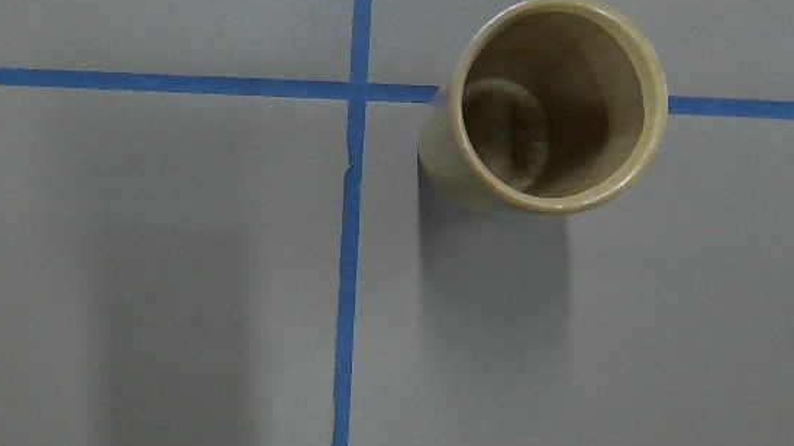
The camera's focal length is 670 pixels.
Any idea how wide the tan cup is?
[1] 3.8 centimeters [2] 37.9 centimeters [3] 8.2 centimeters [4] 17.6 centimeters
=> 3
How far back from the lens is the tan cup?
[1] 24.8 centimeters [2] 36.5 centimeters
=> 2
